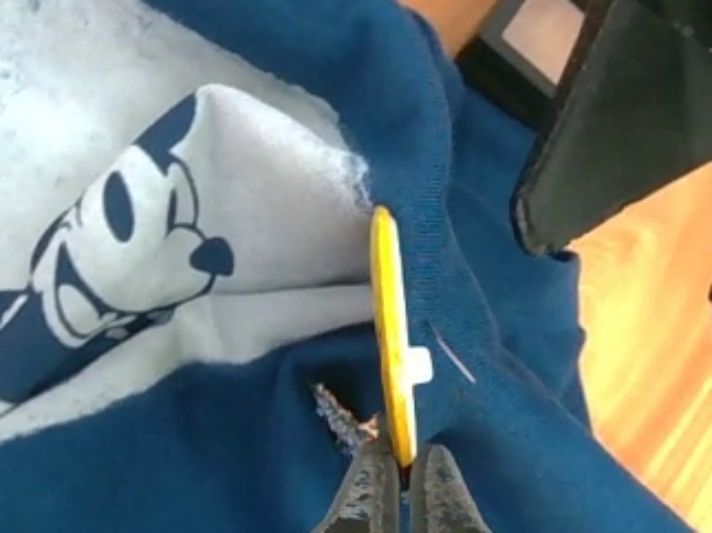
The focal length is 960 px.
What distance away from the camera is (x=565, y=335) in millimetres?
283

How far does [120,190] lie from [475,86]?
0.140 m

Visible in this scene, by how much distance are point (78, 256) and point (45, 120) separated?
0.043 meters

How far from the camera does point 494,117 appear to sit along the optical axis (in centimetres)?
31.1

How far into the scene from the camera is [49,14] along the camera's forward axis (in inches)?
9.27

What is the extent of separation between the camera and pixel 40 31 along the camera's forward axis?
0.236m

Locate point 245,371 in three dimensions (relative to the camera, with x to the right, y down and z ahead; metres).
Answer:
(-0.025, 0.025, 0.222)

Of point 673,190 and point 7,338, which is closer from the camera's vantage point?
point 7,338

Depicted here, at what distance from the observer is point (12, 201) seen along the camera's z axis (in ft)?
0.757

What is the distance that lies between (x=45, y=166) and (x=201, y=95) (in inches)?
1.85

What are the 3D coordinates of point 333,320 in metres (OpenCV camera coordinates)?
(-0.005, 0.012, 0.215)

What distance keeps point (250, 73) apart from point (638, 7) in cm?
9.4

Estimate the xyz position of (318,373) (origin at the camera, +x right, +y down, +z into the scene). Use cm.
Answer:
(-0.8, 2.5, 22.2)

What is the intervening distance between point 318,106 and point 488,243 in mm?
89

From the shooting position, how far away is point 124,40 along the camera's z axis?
0.234 m

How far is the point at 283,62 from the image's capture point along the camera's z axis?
0.223 meters

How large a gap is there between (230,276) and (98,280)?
2.8 cm

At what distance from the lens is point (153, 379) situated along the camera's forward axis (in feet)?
0.720

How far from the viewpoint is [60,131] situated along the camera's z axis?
234 mm
